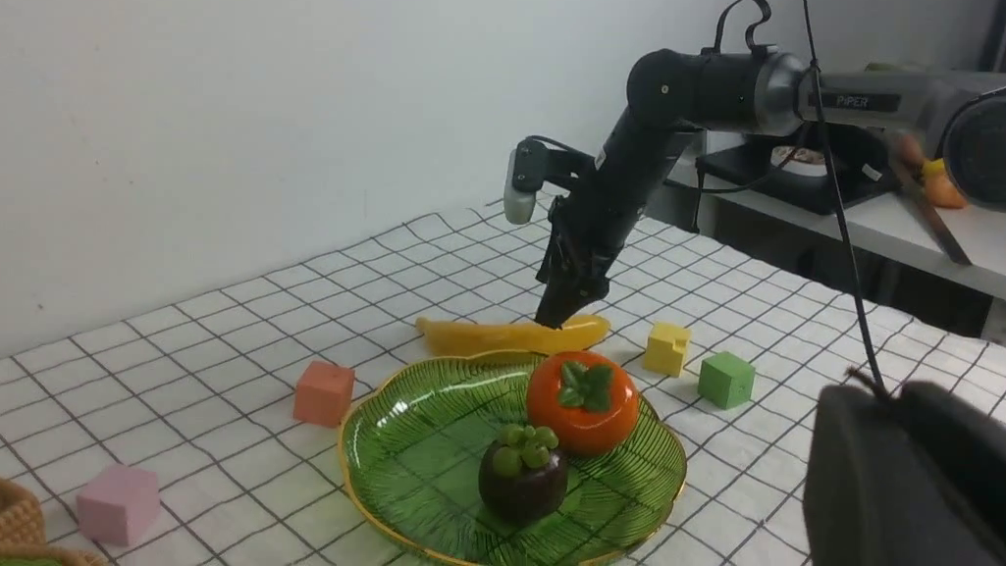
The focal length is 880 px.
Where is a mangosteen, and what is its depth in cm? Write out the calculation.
Position in the image: (521, 461)
Edge pixels: (523, 427), (523, 524)
Apparent size = 524 - 427 = 97 px
Real size: about 6.4 cm
Distance from the camera = focal length * real size / apparent size = 880 * 6.4 / 97 = 58.1 cm
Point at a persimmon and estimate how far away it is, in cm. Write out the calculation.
Position in the image: (583, 392)
Edge pixels: (538, 364), (626, 436)
Apparent size = sqrt((626 - 538)^2 + (436 - 364)^2) = 114 px
Real size: about 8.7 cm
Distance from the camera = focal length * real size / apparent size = 880 * 8.7 / 114 = 67.2 cm
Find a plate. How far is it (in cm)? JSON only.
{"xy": [421, 427], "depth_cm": 70.4}
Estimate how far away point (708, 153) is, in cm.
143.4
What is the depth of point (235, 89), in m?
0.83
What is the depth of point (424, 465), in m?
0.68
